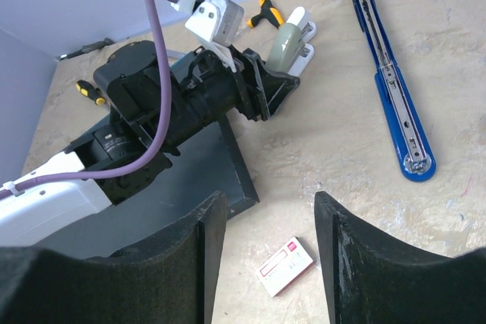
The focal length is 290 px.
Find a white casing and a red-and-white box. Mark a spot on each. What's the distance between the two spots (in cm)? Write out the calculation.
White casing: at (22, 219), depth: about 27.3 cm
Red-and-white box: at (290, 261), depth: about 35.2 cm
Gap across the image: about 26.5 cm
Depth gap = 35.2 - 27.3 = 7.9 cm
Straight-line distance = sqrt(gap across the image^2 + depth gap^2) = sqrt(26.5^2 + 7.9^2) = 27.7 cm
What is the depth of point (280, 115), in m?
0.44
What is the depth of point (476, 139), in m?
0.32
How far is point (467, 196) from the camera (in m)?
0.31
